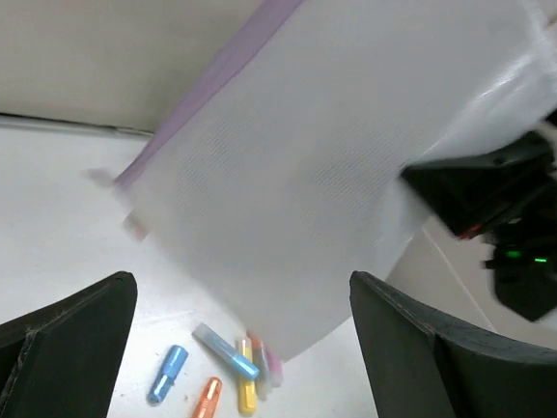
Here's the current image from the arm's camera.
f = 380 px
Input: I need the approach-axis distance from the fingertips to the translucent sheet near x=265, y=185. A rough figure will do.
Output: About 15 centimeters
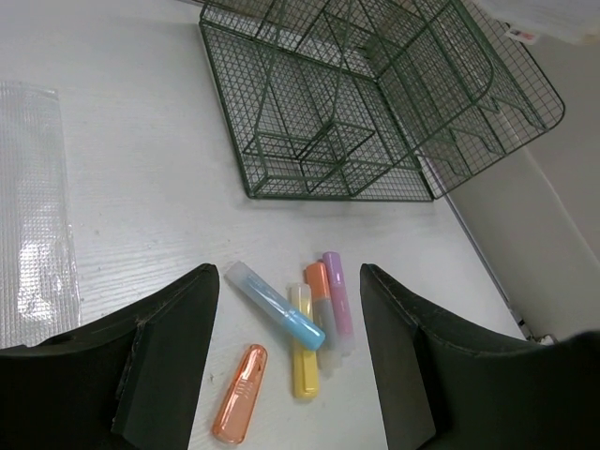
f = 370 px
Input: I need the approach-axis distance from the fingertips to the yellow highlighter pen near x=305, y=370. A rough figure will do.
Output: About 4 centimeters
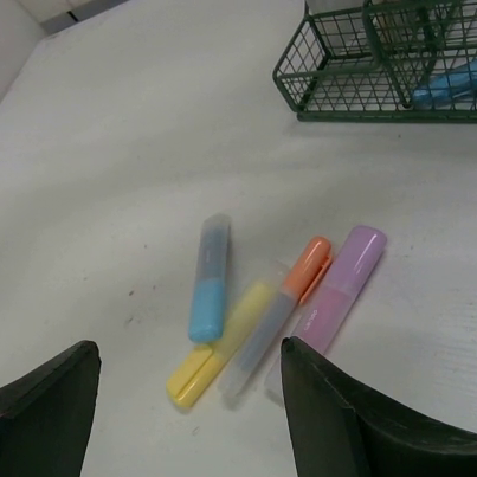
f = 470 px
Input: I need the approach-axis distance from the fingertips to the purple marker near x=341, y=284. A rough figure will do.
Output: About 10 centimeters
